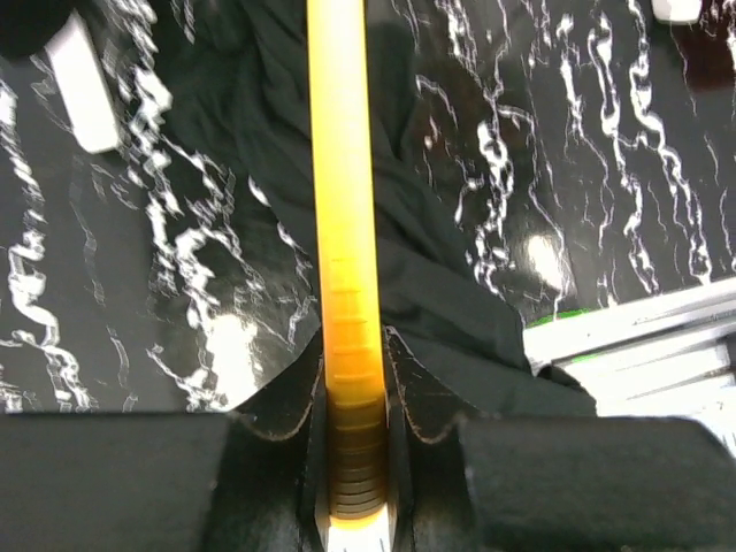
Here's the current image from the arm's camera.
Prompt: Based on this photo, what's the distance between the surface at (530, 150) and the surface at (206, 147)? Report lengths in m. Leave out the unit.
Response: 0.31

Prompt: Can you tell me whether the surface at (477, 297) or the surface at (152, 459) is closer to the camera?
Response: surface at (152, 459)

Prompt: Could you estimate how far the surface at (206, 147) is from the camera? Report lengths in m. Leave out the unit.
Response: 0.40

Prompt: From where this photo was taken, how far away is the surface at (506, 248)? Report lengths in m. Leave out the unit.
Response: 0.43

